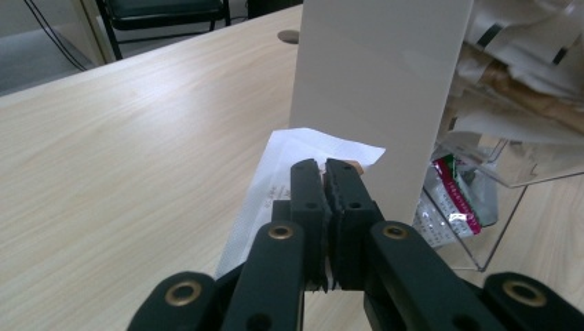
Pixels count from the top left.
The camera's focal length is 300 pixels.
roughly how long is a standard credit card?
About 8.6 cm
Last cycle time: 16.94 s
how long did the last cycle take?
The last cycle took 16.94 s.
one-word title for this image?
Gripper
At what distance from the camera does point column 103, row 282 appear (cm)?
21.7
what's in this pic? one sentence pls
A black gripper is over a light wood table with a sheet of white paper, a pale upright panel and a clear organizer holding packets.
Is it more than 9 centimeters from the camera to the red-and-green sachet seen at column 456, row 200? Return a boolean.
true
